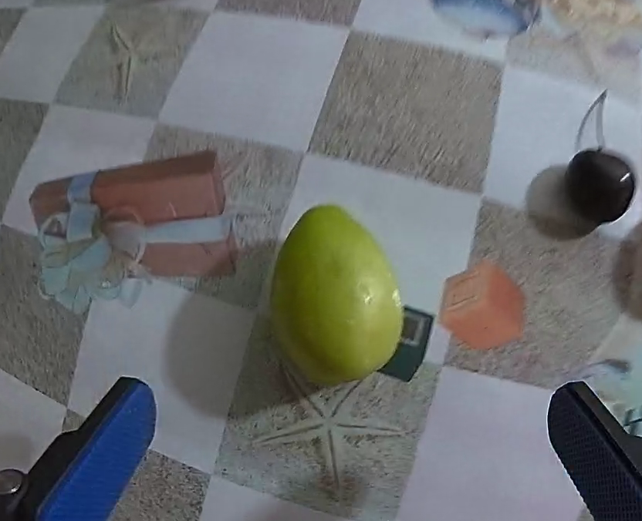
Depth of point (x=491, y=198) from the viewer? Its depth is about 16.5 cm.
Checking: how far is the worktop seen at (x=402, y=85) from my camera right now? The camera is 17.8 cm from the worktop seen at (x=402, y=85).
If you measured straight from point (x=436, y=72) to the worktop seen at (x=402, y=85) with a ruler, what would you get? Roughly 1.6 cm in a straight line.
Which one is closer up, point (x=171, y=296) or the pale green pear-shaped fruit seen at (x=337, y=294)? Pretty sure it's the pale green pear-shaped fruit seen at (x=337, y=294).
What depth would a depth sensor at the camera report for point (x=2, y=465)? 16.7 cm from the camera.
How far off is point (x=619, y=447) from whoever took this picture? Looks like 7.5 cm.
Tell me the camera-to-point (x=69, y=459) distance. Its depth is about 7.6 cm.
